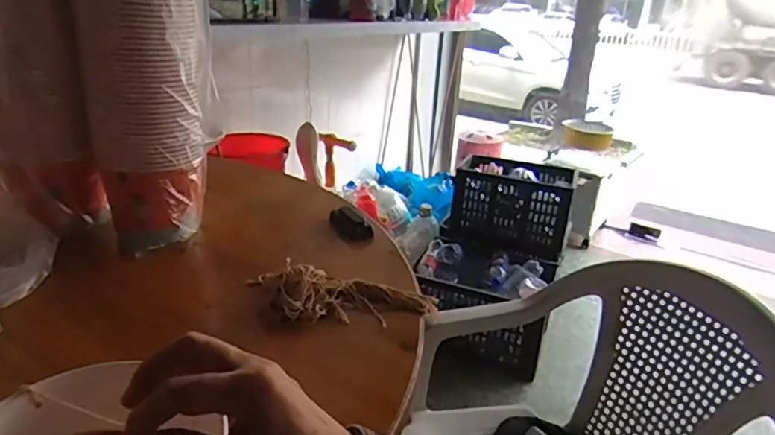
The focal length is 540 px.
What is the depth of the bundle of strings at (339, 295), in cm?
75.0
